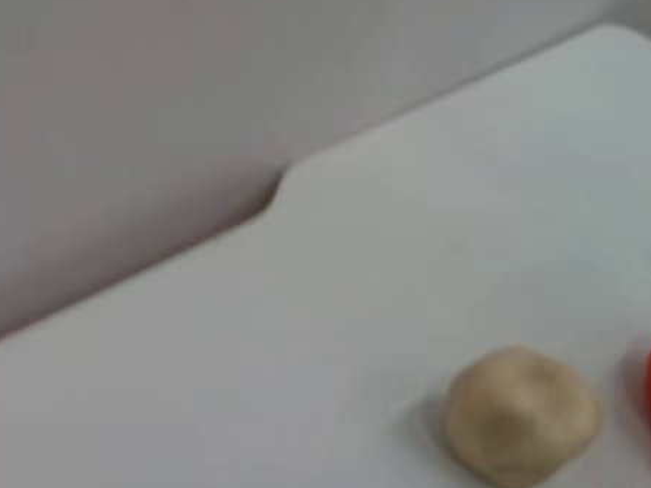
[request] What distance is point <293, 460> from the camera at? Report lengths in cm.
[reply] 37.4cm
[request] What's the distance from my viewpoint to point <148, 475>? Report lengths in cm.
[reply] 35.2cm
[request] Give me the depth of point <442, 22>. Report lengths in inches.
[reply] 21.3in
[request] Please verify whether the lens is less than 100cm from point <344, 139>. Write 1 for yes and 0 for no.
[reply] 1
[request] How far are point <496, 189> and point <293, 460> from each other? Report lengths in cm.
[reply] 24.3cm
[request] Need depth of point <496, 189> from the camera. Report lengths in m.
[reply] 0.546m
